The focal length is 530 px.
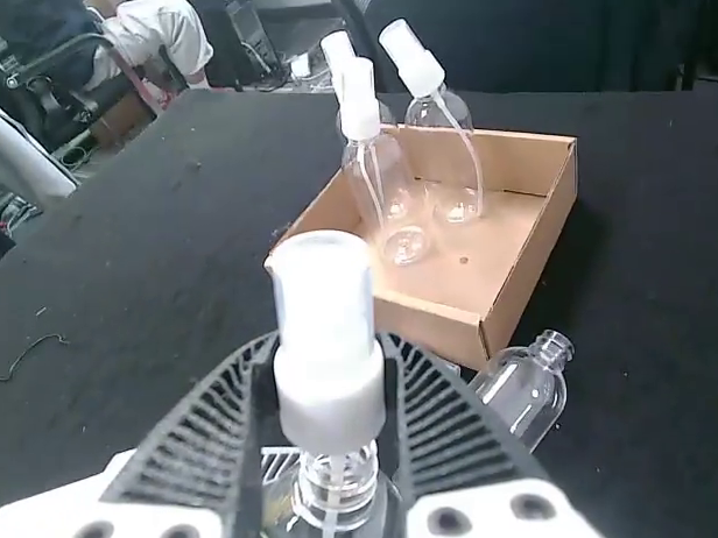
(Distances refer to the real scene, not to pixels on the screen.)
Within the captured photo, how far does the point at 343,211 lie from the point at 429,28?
401mm

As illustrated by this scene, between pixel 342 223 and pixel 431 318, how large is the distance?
0.412ft

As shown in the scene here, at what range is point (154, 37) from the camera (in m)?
1.687

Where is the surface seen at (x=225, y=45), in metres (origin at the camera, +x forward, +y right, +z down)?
(1.967, -0.498, -0.834)

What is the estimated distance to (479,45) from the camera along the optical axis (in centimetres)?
63.4

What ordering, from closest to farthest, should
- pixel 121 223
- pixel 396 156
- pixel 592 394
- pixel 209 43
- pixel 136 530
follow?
pixel 136 530, pixel 592 394, pixel 396 156, pixel 121 223, pixel 209 43

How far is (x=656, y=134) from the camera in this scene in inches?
13.46

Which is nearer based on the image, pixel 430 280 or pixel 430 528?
pixel 430 528

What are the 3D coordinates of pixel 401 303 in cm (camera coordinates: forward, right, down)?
(26.3, 2.1, 1.7)

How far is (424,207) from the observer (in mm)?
356

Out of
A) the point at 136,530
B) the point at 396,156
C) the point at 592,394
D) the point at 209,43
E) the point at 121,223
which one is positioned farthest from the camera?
the point at 209,43

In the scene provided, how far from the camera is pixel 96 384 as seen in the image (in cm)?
37.0

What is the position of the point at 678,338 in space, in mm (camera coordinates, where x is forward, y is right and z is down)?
(260, 155, 34)

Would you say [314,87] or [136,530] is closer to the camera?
[136,530]

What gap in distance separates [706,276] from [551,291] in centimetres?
7.5

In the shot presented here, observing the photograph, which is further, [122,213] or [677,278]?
[122,213]

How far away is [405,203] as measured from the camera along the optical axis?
330 millimetres

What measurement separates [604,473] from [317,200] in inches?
8.62

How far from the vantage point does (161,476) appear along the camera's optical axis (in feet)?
0.282

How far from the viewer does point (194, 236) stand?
0.443 meters

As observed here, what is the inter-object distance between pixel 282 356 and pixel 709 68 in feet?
4.601

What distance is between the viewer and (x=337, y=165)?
44.2 cm
